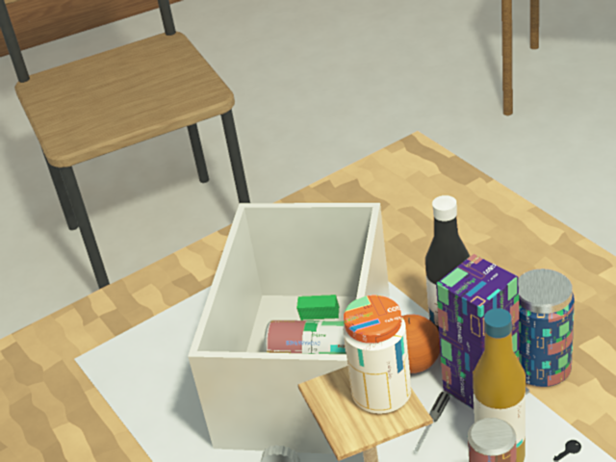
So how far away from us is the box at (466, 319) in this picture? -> 1.27 metres.
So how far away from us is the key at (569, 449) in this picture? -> 1.30 metres.
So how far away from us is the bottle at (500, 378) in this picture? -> 1.19 metres.
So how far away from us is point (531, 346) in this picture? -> 1.34 metres.
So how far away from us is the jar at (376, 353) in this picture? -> 1.04 metres.
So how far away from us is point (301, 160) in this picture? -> 2.97 metres.
